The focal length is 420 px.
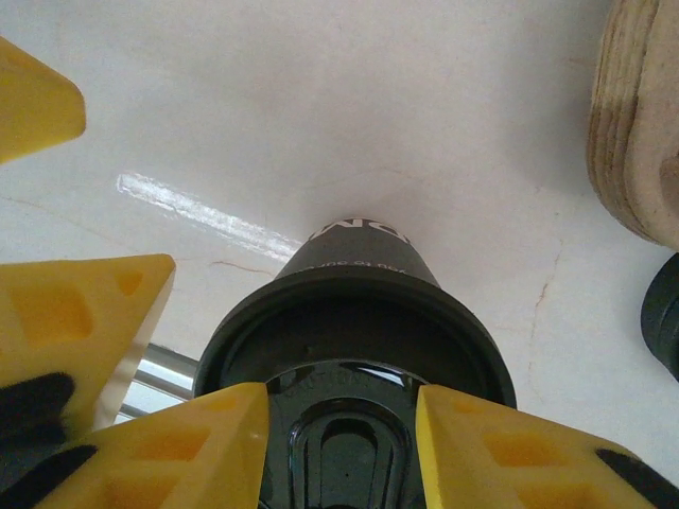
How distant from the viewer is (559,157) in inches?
7.46

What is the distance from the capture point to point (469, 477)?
60mm

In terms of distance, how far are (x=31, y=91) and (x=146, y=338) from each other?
0.068m

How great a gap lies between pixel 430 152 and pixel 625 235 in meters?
0.104

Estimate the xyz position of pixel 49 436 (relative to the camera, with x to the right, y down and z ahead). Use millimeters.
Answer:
(-40, 25, 57)

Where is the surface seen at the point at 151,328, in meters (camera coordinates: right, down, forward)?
(-0.035, 0.014, 0.079)

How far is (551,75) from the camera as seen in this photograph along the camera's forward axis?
0.178 meters

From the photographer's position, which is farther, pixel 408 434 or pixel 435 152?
pixel 435 152

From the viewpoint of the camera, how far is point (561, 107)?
182mm

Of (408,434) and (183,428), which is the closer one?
(183,428)

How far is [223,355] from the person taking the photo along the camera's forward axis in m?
0.110

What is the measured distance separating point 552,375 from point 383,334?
17.8cm

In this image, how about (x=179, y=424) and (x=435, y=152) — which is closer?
(x=179, y=424)

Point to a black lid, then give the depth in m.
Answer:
[355,351], 0.093 m

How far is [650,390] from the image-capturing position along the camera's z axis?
229 mm

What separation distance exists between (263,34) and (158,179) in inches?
3.37

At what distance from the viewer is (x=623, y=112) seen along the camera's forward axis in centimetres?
12.6

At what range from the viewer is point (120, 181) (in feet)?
0.682
